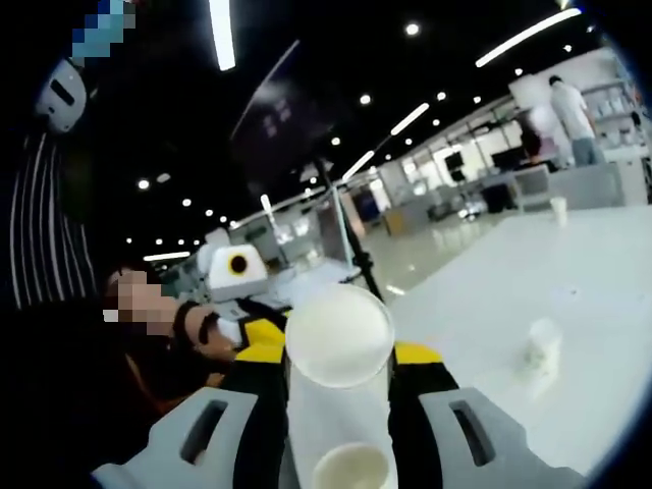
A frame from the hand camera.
The spot at <166, 270> sits 473.2 centimetres from the camera.
The range from the camera to the spot at <342, 242> is 60.5 centimetres.
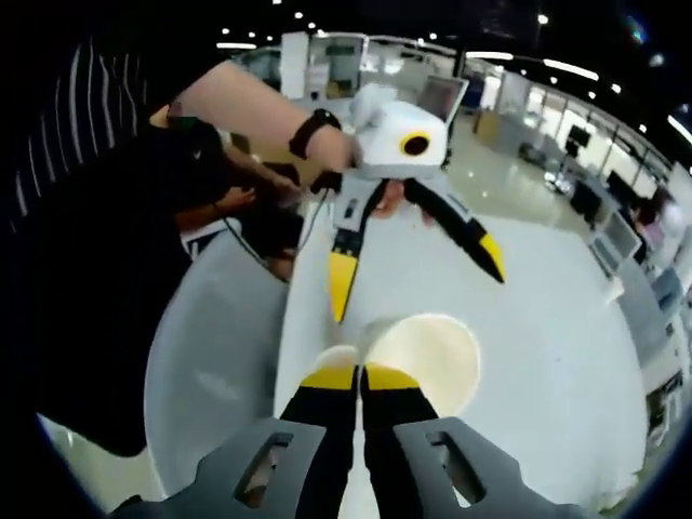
The spot at <260, 362> sits 33.3 centimetres from the camera.
The range from the camera to the spot at <481, 430> is 25.9 centimetres.
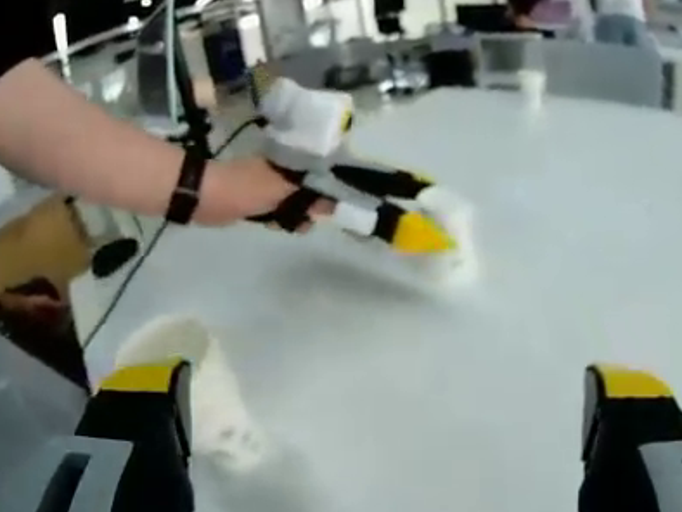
The spot at <580, 16> sits 214.6 centimetres from the camera.
The range from the camera to the spot at <530, 6> is 154.0 centimetres.
